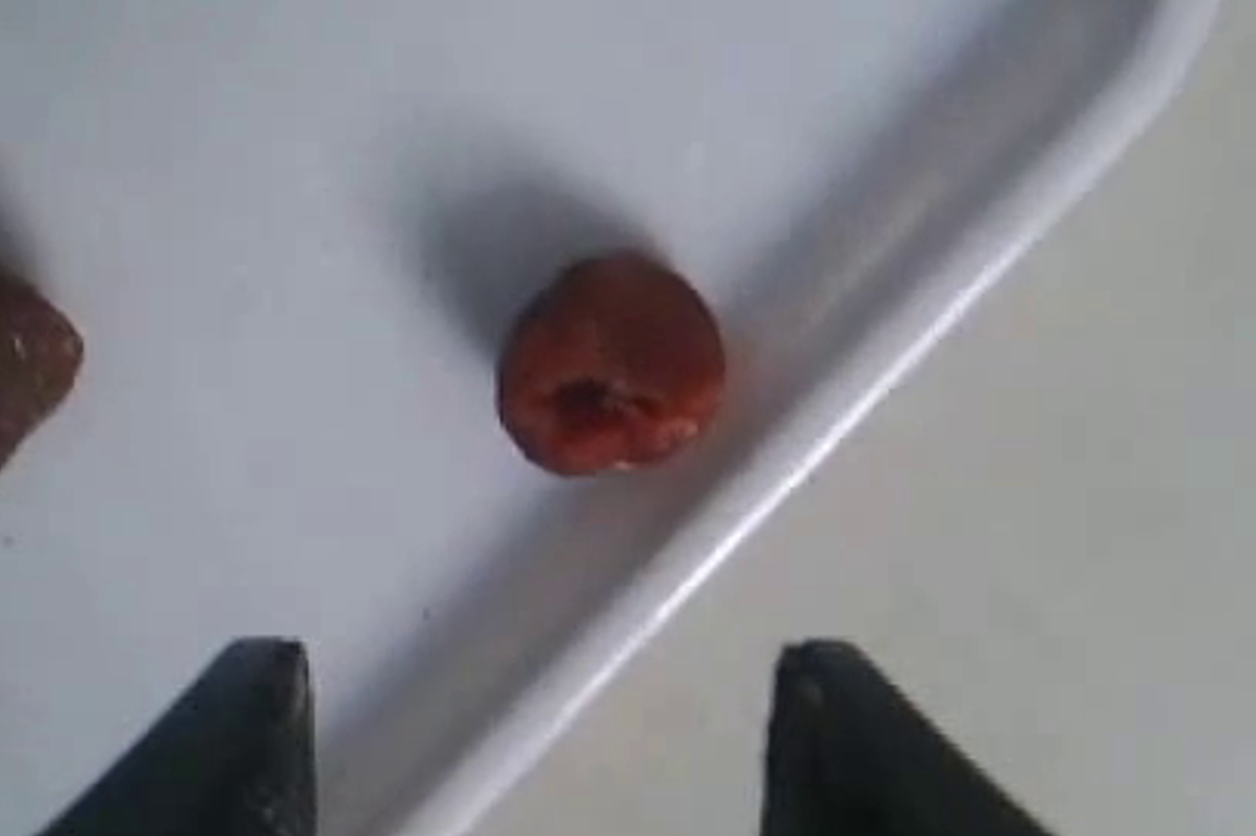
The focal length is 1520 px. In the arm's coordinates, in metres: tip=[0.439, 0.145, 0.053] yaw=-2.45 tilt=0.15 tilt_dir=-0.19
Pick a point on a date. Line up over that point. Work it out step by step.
Date: pixel (615, 362)
Going straight down, the gripper lands at: (595, 474)
Offset right in the image ≈ 0.003 m
Offset up in the image ≈ 0.019 m
Image right, in the arm's axes = (cos(yaw), sin(yaw)) = (cos(-2.45), sin(-2.45)) = (-0.770, -0.638)
Image up, in the arm's axes = (-sin(yaw), cos(yaw)) = (0.638, -0.770)
Move = offset right × image right + offset up × image up = 0.003 × (-0.770, -0.638) + 0.019 × (0.638, -0.770) = (0.010, -0.017) m
Goal = tip + move = (0.439, 0.145) + (0.010, -0.017) = (0.449, 0.128) m
Length of the move = √(0.010² + (-0.017)²) = 0.01972 m
Lined up to begin with (within 0.02 m)? 0.01972 < 0.02, so yes
